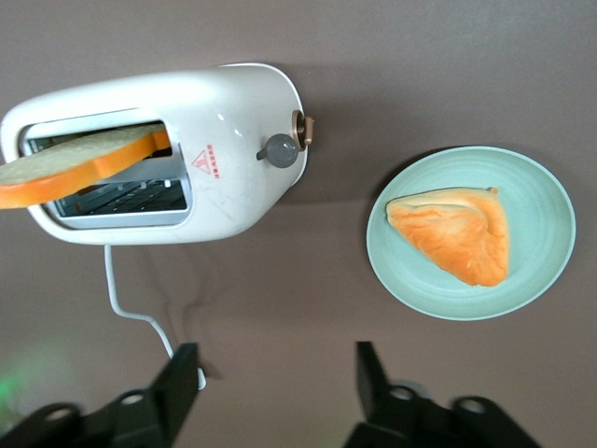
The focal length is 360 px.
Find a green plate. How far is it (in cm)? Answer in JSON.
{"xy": [535, 201], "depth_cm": 35.3}
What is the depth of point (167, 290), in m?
0.529
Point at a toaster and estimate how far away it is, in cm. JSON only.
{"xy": [239, 130], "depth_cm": 24.2}
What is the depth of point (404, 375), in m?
0.487
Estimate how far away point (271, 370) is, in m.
0.541
